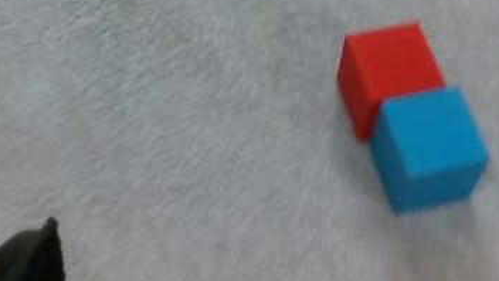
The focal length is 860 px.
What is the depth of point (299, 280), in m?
0.389
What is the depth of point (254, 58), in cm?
45.7
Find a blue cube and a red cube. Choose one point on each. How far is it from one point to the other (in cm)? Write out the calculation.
Blue cube: pixel (427, 148), depth ≈ 38.4 cm
Red cube: pixel (386, 63), depth ≈ 41.1 cm
Gap in the image plane ≈ 4.0 cm
Depth gap = 41.1 − 38.4 = 2.7 cm
Total distance = √(gap in the image plane² + depth gap²) = √(4.0² + 2.7²) = 4.8 cm
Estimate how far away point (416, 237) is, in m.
0.404
